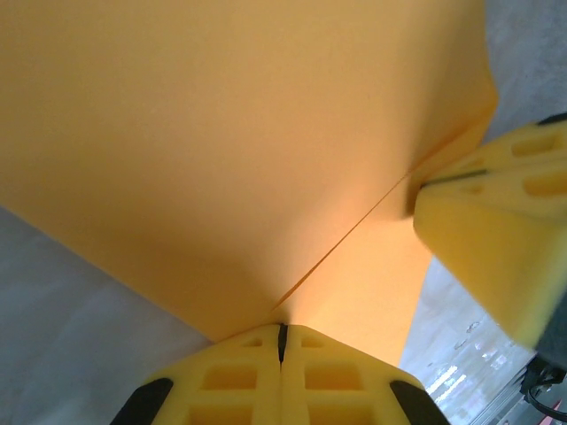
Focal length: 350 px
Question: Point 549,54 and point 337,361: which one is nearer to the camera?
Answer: Point 337,361.

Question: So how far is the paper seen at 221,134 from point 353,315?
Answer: 2.9 in.

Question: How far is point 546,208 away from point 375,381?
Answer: 1.8 in.

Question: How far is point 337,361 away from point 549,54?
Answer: 4.3 in.

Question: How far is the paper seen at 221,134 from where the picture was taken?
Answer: 2.3 in.

